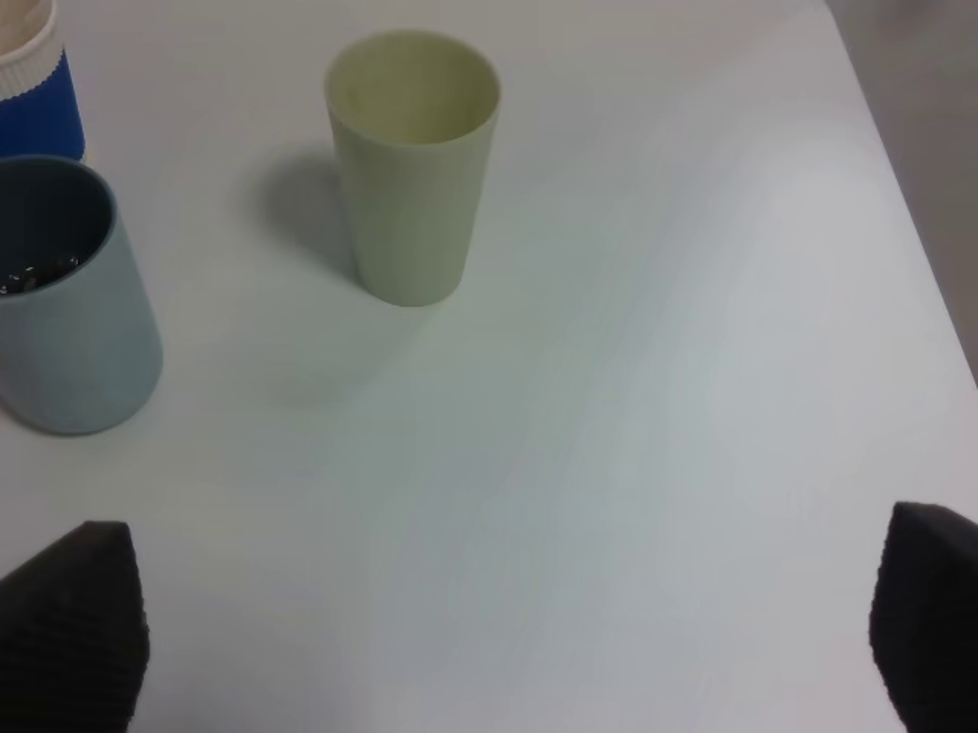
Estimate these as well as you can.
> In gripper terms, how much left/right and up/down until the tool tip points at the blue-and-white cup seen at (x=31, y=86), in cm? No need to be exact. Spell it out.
Left by twenty-one centimetres / up by three centimetres
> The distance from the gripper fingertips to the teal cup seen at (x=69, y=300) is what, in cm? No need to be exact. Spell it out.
Twenty-five centimetres
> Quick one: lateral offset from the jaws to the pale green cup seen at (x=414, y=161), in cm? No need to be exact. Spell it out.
Left by three centimetres
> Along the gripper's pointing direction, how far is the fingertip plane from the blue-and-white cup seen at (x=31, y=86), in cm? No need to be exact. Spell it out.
Thirty-four centimetres
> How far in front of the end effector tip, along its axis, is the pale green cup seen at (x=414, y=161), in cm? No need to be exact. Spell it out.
Twenty-six centimetres
